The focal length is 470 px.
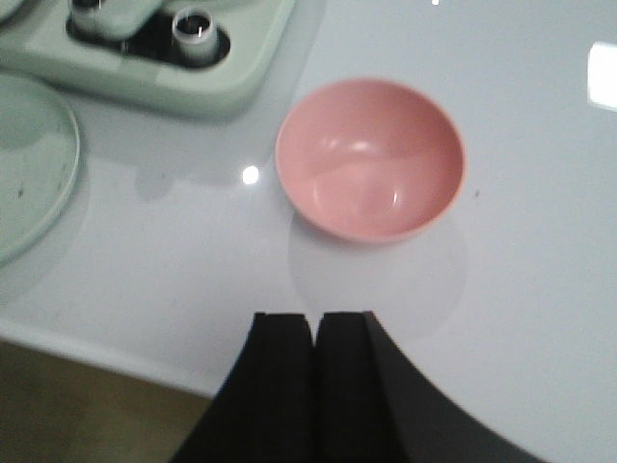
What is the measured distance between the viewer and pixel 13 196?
1.233 feet

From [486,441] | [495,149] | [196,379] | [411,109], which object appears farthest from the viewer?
[495,149]

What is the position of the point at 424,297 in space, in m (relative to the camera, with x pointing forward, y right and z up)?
(0.347, 0.087, -0.056)

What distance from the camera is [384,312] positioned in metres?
0.342

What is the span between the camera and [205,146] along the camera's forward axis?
408 mm

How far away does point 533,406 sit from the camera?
313mm

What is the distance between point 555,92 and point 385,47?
6.41 inches

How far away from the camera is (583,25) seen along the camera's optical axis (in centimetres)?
48.1

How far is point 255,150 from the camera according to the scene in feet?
1.336

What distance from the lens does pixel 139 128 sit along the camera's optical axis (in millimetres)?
413

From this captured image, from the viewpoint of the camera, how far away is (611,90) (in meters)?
0.443

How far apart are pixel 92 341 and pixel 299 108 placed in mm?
219

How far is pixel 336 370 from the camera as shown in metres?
0.089

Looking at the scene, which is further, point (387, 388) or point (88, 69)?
point (88, 69)

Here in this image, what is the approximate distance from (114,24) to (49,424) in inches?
36.51

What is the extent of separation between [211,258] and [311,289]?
0.080m

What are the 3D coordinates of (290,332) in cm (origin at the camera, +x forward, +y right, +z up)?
(10.0, -0.3, -2.4)

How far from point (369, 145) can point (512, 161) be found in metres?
0.125

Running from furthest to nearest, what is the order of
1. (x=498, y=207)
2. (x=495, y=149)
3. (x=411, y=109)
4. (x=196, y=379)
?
1. (x=495, y=149)
2. (x=498, y=207)
3. (x=411, y=109)
4. (x=196, y=379)

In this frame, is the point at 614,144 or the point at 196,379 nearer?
the point at 196,379

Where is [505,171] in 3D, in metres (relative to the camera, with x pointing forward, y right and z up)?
(0.400, 0.167, 0.041)

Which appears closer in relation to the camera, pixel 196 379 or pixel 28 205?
pixel 196 379

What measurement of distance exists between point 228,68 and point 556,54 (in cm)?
32.0
